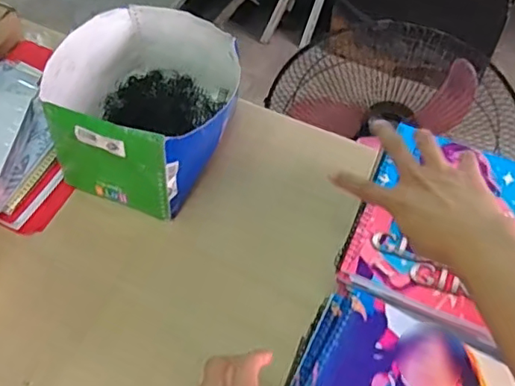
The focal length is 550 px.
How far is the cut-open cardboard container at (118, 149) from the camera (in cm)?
73.9
